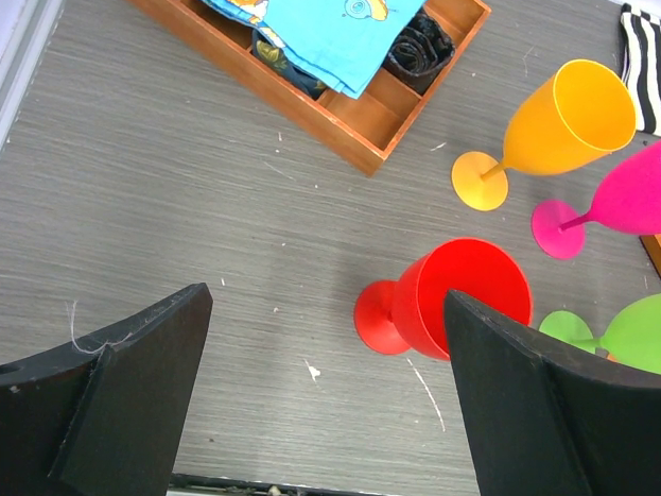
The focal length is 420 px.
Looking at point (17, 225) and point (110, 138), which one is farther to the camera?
point (110, 138)

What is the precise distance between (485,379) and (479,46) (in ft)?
1.799

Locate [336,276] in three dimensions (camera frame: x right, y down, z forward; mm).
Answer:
(7, 29, 422)

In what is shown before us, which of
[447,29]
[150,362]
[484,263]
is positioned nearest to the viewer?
[150,362]

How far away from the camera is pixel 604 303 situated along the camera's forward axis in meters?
0.487

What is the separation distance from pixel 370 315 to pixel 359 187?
0.456 feet

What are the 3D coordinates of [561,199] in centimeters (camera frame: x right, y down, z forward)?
(28.7, -6.1, 51.1)

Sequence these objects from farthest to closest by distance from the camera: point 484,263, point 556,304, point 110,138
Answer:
point 556,304 → point 110,138 → point 484,263

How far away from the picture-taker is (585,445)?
67 millimetres

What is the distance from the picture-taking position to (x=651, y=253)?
51.5cm

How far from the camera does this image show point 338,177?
1.475 ft

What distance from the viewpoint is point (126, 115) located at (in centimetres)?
41.4

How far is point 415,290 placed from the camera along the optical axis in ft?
0.846

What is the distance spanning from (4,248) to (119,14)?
0.876 ft

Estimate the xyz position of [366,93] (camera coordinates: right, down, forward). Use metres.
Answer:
(0.042, -0.177, 0.478)

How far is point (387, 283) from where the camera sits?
0.430m

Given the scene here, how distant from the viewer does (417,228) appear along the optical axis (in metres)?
0.456

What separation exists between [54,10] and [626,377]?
556 millimetres

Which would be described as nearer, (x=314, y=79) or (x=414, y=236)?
(x=314, y=79)

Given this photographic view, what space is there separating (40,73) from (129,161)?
0.125 meters

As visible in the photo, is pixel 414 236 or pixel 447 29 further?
pixel 447 29

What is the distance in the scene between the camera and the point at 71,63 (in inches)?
16.31
